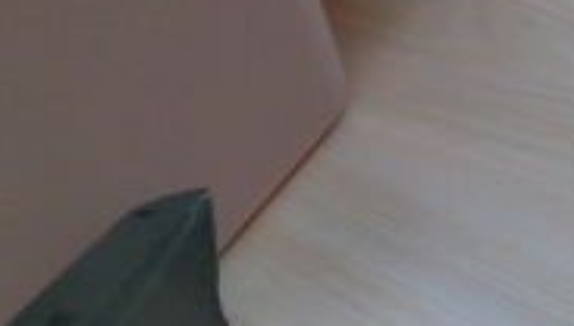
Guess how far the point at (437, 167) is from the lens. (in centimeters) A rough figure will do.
~23 centimeters
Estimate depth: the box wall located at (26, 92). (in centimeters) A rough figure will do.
~16 centimeters
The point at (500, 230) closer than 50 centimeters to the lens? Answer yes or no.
yes
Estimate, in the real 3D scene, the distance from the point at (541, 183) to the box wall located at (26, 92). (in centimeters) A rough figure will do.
~15 centimeters
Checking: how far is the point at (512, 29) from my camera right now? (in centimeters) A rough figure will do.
~25 centimeters
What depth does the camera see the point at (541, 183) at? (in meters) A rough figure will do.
~0.21 meters
